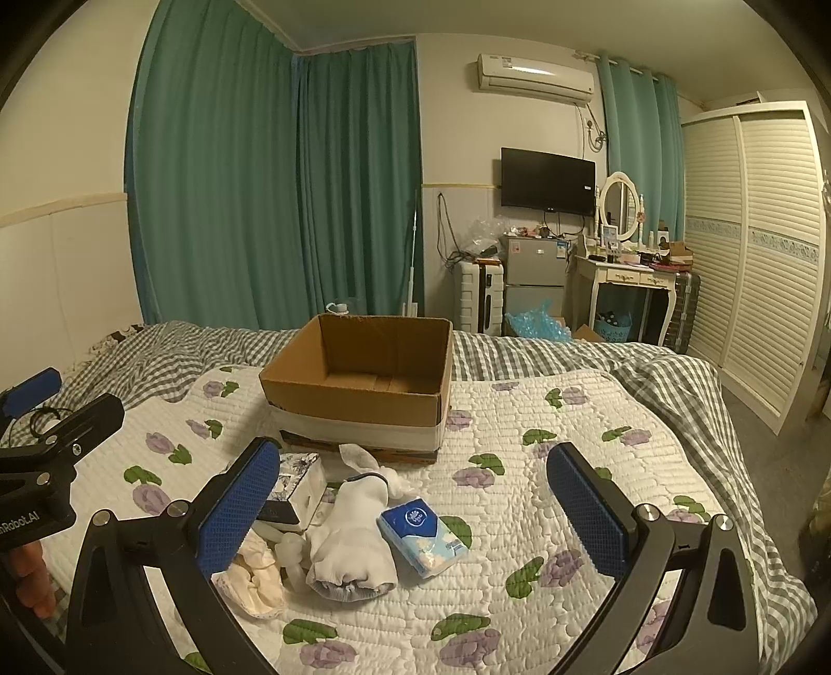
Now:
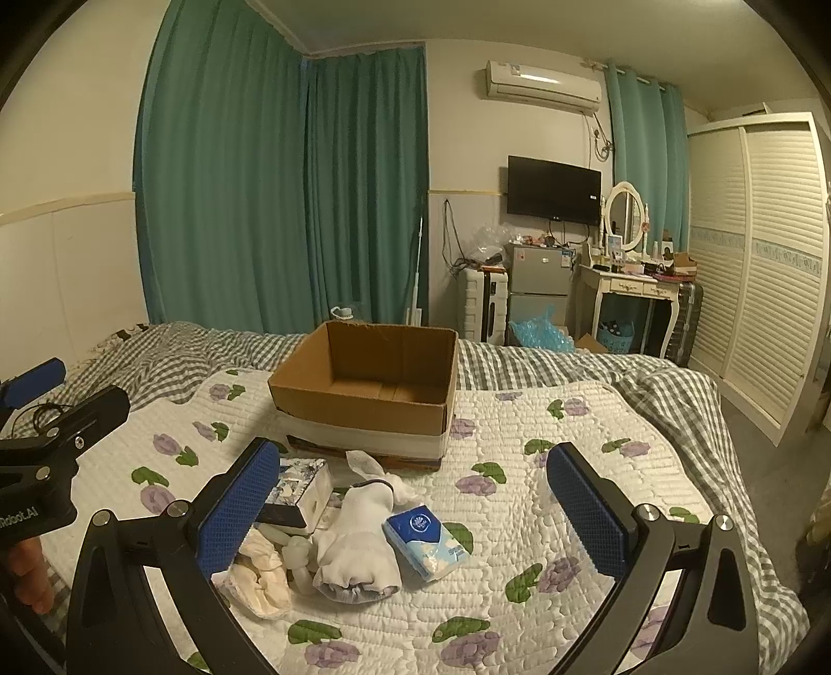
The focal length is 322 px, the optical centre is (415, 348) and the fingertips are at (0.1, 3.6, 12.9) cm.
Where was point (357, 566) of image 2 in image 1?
[351, 563]
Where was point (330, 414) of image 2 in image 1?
[323, 407]
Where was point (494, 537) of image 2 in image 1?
[493, 531]
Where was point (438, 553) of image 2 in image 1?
[435, 548]
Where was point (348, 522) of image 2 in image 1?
[342, 518]
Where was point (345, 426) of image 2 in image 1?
[338, 419]
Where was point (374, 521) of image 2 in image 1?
[368, 516]
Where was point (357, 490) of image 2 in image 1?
[351, 485]
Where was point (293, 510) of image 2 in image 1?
[285, 506]
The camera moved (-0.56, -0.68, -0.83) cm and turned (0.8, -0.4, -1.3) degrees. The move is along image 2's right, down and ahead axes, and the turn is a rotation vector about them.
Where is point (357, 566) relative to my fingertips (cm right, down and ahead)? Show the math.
In image 1: (351, 563)
Lens distortion: too large to triangulate
Estimated depth ≈ 20.3 cm
Right of the camera ≈ -4.4 cm
Down from the camera ≈ 16.8 cm
Offset = (right, down, depth) − fingertips = (-4.4, 16.8, 20.3) − (0.1, 3.6, 12.9) = (-4.5, 13.2, 7.4) cm
Between the fingers? no
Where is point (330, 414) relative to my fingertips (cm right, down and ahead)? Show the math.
In image 1: (323, 407)
Lens distortion: small
Corrected for the turn = (323, 407) rotated by (-0.8, 0.4, 1.3) degrees = (324, 409)
Disparity in x = 324 − 330 = -6 px, too small to triangulate
Estimated depth ≈ 35.6 cm
Right of the camera ≈ -9.7 cm
Down from the camera ≈ 7.6 cm
Offset = (right, down, depth) − fingertips = (-9.7, 7.6, 35.6) − (0.1, 3.6, 12.9) = (-9.8, 4.0, 22.7) cm
Between the fingers? no
